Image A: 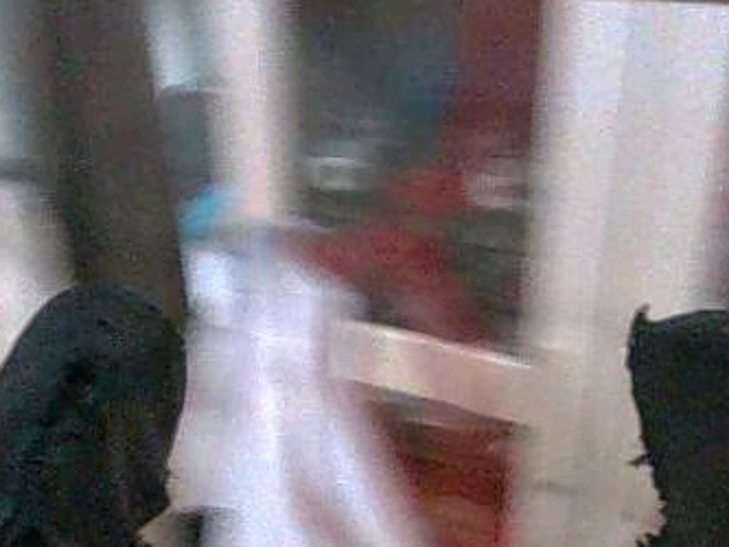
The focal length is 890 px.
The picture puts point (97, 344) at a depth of 0.08 m.
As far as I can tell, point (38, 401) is 0.07 m from the camera.
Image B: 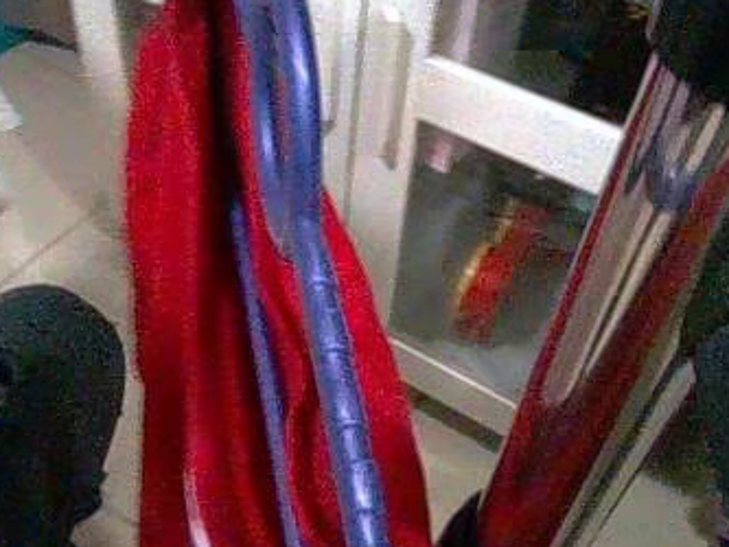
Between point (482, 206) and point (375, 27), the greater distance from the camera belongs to point (482, 206).
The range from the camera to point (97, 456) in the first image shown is 0.07 m.
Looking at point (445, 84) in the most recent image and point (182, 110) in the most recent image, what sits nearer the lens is point (182, 110) in the most recent image.
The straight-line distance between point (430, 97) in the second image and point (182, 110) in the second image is 0.65 m.
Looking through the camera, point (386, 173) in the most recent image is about 0.89 m away.
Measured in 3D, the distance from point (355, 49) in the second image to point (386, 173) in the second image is 0.14 m.
